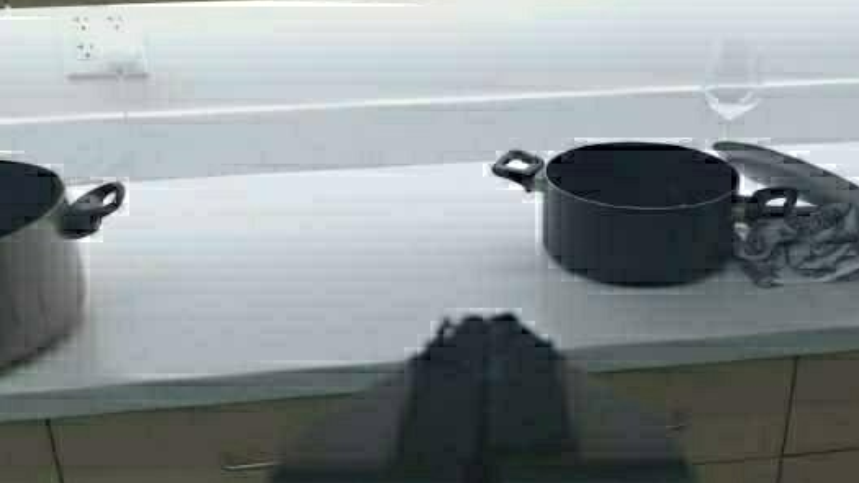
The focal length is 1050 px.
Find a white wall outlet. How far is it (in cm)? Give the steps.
Position in the image: (102, 45)
Endpoints: (66, 44), (143, 44)
Apparent size = 143 − 66 = 77 px
True size ≈ 9.4 cm
Depth = focal length × true size / apparent size = 1050 × 9.4 / 77 = 128.2 cm
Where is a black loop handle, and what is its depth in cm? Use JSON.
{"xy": [84, 216], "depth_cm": 96.4}
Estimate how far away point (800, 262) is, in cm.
113.9
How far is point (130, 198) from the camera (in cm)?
133.4
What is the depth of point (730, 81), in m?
1.454
